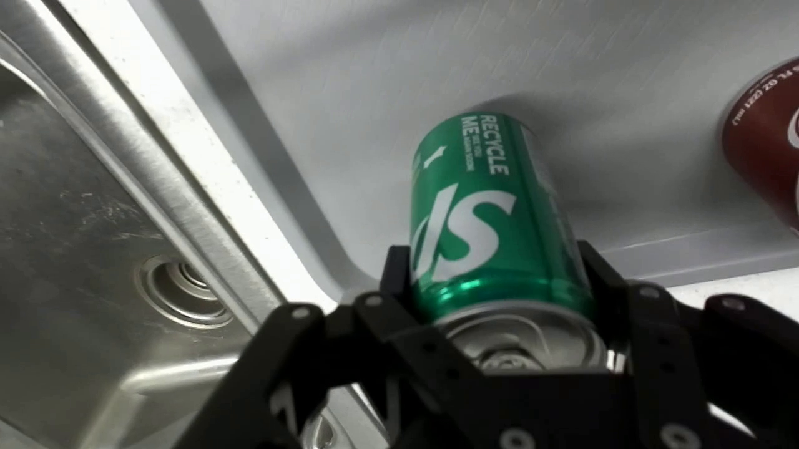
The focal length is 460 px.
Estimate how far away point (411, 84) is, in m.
0.202
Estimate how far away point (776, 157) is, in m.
0.162
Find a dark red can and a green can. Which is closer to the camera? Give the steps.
Dark red can: pixel (761, 122), depth ≈ 17.2 cm
Green can: pixel (497, 272), depth ≈ 12.6 cm
Depths: 12.6 < 17.2
Closer to the camera: green can
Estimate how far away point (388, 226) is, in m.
0.253
